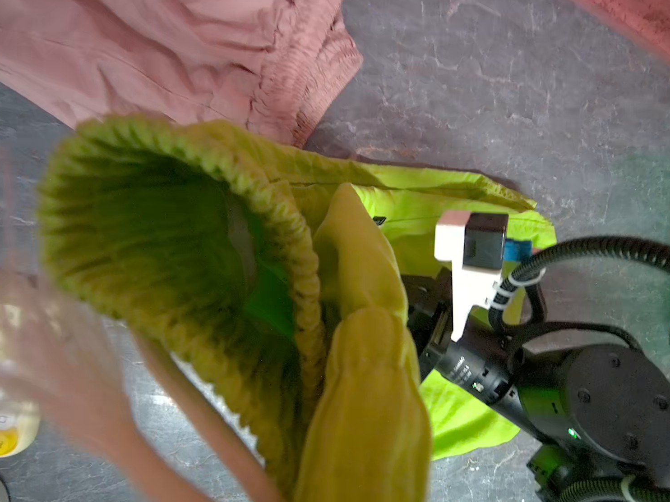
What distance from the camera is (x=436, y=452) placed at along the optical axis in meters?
0.360

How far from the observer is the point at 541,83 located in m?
0.401

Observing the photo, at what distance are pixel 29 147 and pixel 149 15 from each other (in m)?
0.141

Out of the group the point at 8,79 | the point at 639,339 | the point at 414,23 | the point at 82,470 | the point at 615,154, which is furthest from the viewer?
the point at 639,339

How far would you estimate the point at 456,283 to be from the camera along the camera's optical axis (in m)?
0.228

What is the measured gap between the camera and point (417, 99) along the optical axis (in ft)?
1.147

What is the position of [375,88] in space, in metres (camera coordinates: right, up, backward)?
(0.044, 0.165, -0.334)

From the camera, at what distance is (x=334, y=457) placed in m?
0.065

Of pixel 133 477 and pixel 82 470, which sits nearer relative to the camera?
pixel 133 477

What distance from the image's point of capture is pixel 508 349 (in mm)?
243

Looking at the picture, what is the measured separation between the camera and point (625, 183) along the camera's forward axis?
1.493 ft

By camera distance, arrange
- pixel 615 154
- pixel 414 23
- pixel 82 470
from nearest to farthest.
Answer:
pixel 82 470, pixel 414 23, pixel 615 154

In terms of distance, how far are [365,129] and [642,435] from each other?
0.998 ft

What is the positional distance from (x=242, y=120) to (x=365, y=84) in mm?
147

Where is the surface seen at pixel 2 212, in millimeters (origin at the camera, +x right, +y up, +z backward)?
(-271, 30, -244)

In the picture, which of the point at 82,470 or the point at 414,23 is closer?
the point at 82,470

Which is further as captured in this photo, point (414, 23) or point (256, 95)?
point (414, 23)

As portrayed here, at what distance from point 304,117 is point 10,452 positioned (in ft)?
1.184

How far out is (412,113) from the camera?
34.8 centimetres

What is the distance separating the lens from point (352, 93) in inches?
12.85

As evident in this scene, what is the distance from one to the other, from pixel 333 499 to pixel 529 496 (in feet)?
1.767

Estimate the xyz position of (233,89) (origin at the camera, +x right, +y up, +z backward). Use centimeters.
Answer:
(-8.3, 12.3, -24.9)

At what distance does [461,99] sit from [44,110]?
413mm
